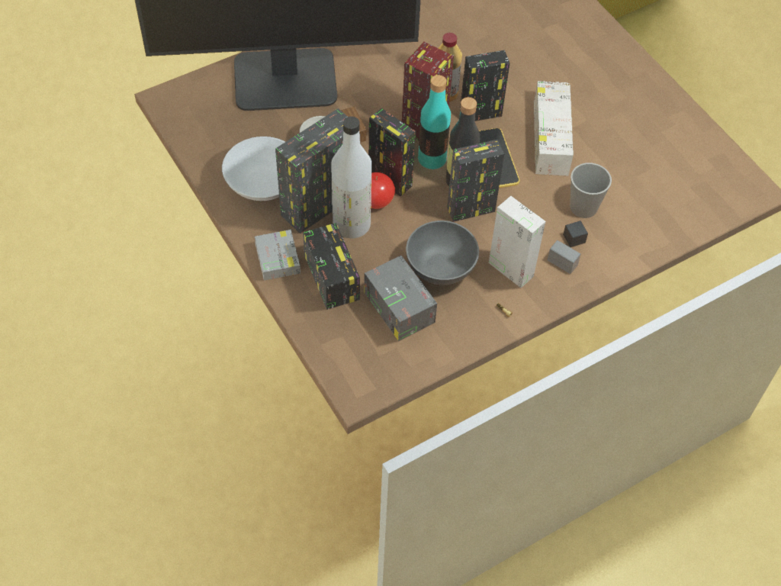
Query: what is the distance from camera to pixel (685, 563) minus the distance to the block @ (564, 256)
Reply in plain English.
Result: Roughly 1.5ft farther from the camera.
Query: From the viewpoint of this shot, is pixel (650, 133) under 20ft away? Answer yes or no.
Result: yes
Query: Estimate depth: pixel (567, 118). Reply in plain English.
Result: Roughly 8.2ft from the viewpoint.
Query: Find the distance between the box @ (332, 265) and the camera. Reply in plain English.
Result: Estimated at 7.4ft.
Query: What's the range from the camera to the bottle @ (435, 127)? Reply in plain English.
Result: Its depth is about 7.8ft.
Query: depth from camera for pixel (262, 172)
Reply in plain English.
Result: Its depth is about 8.1ft.
